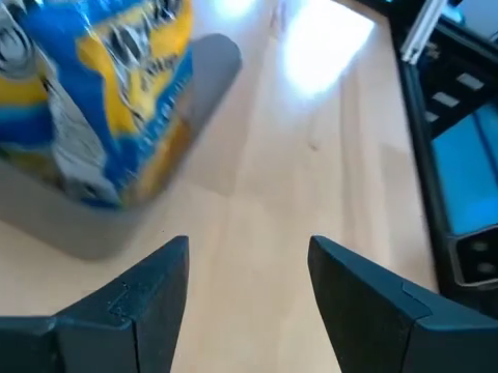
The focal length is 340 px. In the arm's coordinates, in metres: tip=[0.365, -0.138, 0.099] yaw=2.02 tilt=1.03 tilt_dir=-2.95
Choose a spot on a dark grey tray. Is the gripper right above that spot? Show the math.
Dark grey tray: at (79, 224)
Going straight down, the gripper lands at: (165, 323)
Offset right in the image ≈ -0.057 m
Offset up in the image ≈ 0.050 m
Image right, in the arm's axes = (cos(yaw), sin(yaw)) = (cos(2.02), sin(2.02)) = (-0.434, 0.901)
Image up, in the arm's axes = (-sin(yaw), cos(yaw)) = (-0.901, -0.434)
Move = offset right · image right + offset up · image up = -0.057 · (-0.434, 0.901) + 0.050 · (-0.901, -0.434) = (-0.020, -0.073) m
Target = tip + move = (0.365, -0.138) + (-0.020, -0.073) = (0.345, -0.211) m
Distance to move = √((-0.020)² + (-0.073)²) = 0.076 m
Lined up (within 0.02 m)? 0.076 ≥ 0.02, so no
